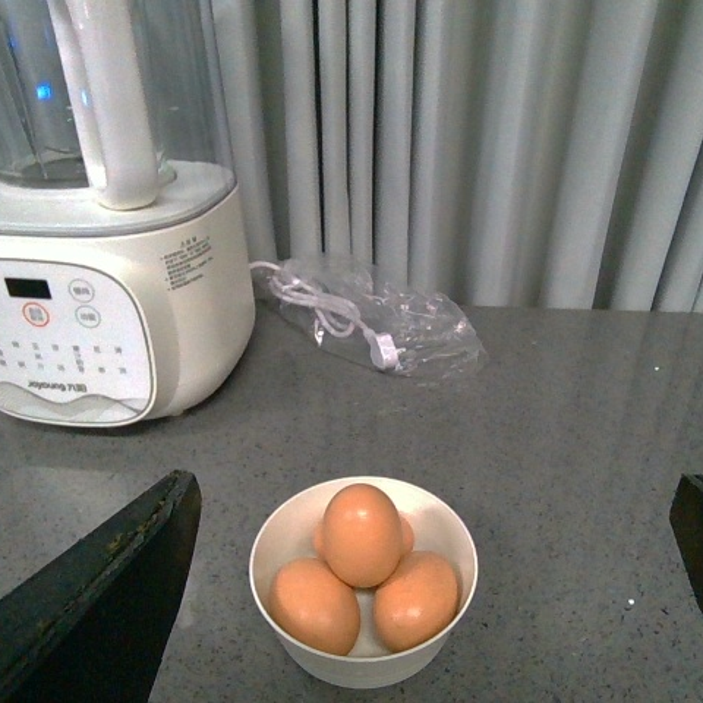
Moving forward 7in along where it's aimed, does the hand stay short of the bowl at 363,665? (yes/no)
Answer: no
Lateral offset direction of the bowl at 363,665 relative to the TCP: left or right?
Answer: left
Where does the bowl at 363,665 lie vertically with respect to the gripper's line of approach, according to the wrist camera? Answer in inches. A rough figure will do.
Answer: 7in down
